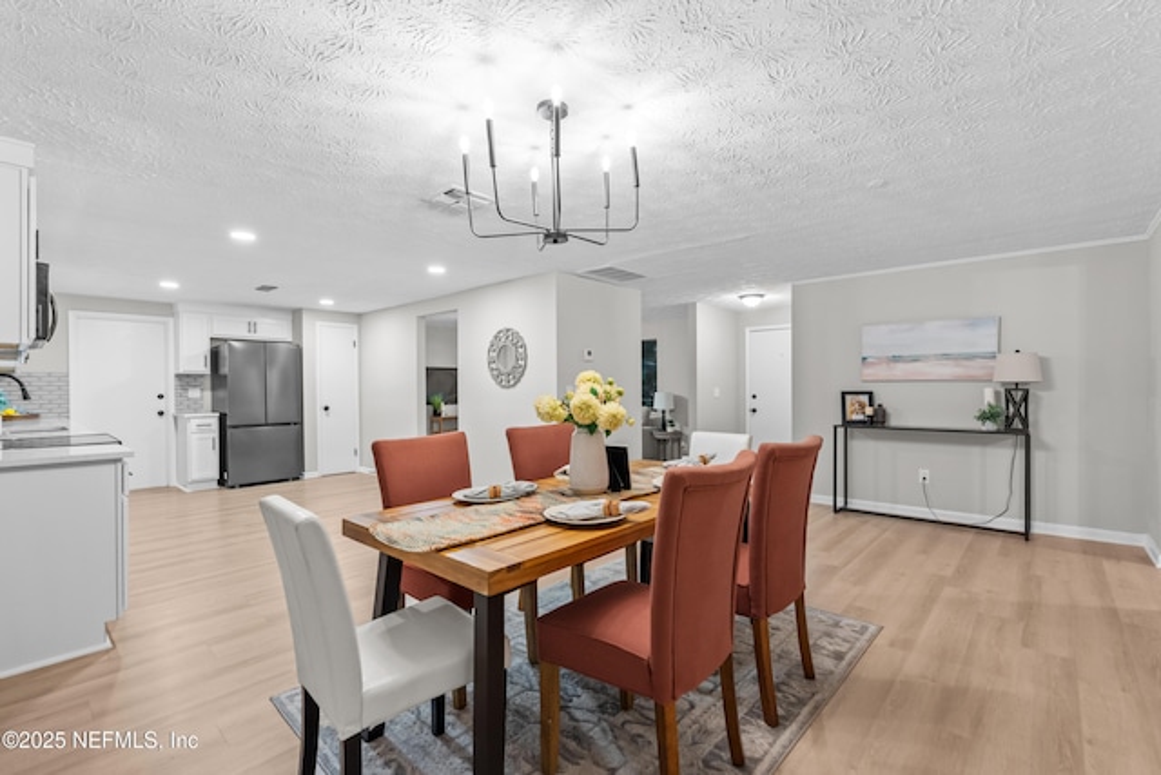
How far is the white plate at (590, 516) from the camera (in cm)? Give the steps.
Endpoints: (543, 516), (626, 519)
True size: about 27.5 cm
Size in pixels = sqrt((626 - 543)^2 + (519 - 516)^2) = 83 px
Focal length: about 560 px
Depth = focal length * true size / size in pixels = 560 * 27.5 / 83 = 185.5 cm
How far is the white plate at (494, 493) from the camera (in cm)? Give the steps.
Endpoints: (452, 498), (537, 488)
True size: about 34.8 cm
Size in pixels = sqrt((537 - 452)^2 + (498 - 488)^2) = 86 px
Depth = focal length * true size / size in pixels = 560 * 34.8 / 86 = 226.6 cm
